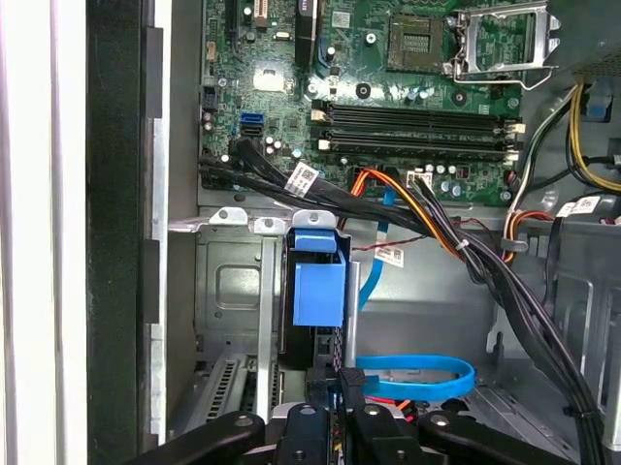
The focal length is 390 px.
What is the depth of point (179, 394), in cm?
23.8
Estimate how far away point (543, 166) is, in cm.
31.4
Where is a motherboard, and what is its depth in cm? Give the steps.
Pixel: (340, 86)
Opposite edges: (201, 103), (519, 103)
Size in pixels = 519 - 201 = 318 px
Real size ≈ 24.3 cm
Distance from the camera = focal length * real size / size in pixels = 390 * 24.3 / 318 = 29.8 cm
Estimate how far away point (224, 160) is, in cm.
27.6
